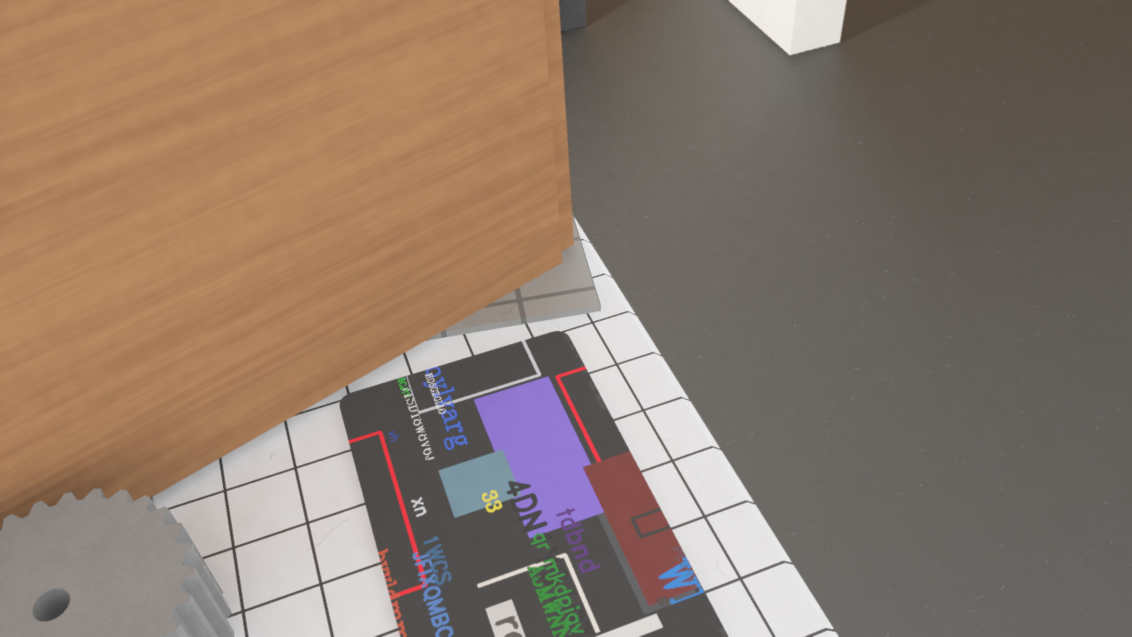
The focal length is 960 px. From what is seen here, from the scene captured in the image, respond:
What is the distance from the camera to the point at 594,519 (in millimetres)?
186

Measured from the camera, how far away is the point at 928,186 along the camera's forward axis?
175.1 cm

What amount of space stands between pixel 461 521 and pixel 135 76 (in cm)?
9.8

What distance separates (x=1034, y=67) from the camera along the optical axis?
2.014 metres

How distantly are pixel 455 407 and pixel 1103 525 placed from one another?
127.8 centimetres

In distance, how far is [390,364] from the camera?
0.721 feet

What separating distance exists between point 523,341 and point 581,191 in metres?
1.593

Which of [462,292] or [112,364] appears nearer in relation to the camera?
[112,364]

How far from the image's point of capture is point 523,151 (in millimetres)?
209

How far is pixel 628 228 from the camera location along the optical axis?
171.1 cm

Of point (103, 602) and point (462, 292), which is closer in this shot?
point (103, 602)

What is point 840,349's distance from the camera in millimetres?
1478

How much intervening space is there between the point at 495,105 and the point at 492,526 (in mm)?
85

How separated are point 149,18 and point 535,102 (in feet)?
0.268

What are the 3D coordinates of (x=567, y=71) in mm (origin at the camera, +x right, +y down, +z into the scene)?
(3, -543, 2105)

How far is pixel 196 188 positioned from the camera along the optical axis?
164 millimetres

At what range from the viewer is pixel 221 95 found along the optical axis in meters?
0.158

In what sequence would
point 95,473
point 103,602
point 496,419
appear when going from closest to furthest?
1. point 103,602
2. point 95,473
3. point 496,419

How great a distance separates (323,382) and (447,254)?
3.9 cm

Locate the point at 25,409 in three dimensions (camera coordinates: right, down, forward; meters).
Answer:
(-0.093, 0.016, 0.165)

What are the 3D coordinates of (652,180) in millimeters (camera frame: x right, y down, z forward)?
(163, -261, 1809)

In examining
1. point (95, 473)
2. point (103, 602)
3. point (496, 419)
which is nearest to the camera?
point (103, 602)

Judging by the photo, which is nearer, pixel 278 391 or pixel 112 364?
pixel 112 364
